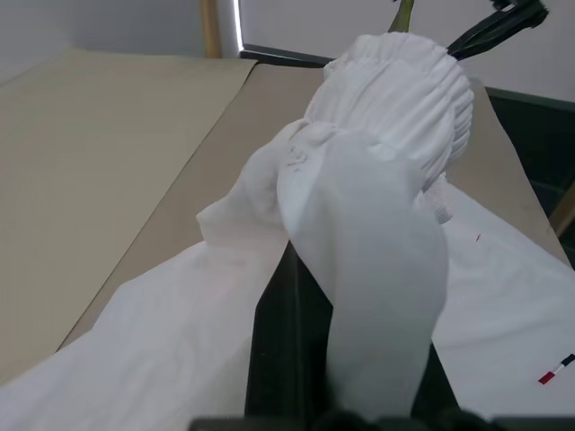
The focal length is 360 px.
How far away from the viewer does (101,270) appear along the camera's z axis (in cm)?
30.5

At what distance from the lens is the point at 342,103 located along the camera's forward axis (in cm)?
10.0

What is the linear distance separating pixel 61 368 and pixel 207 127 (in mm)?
367

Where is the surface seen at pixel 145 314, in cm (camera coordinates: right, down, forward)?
(-9.0, 6.4, 22.8)

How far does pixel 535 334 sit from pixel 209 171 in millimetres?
348

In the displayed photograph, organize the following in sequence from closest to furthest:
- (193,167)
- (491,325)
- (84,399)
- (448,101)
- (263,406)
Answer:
(263,406) → (448,101) → (84,399) → (491,325) → (193,167)

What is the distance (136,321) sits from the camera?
0.739ft

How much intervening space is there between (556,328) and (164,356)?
0.906 ft

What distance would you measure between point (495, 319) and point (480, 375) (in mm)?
49

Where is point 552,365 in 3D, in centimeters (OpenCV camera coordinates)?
(18.3, 10.1, 23.4)

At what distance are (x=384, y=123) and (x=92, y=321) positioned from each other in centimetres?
26.3

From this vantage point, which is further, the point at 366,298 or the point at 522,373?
the point at 522,373

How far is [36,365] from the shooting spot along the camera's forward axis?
22.1 cm

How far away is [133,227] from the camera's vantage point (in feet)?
1.134

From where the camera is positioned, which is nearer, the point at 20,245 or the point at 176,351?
the point at 176,351

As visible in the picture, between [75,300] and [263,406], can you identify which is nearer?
[263,406]

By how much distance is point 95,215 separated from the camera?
363 mm

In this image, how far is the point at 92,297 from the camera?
0.285 m

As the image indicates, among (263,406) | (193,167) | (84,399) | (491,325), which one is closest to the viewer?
(263,406)

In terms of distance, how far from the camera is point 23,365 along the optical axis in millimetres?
244

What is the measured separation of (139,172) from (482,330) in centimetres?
38.3

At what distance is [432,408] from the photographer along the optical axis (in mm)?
65

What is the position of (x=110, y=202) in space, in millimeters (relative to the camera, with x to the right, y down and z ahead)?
(-186, -15, 379)
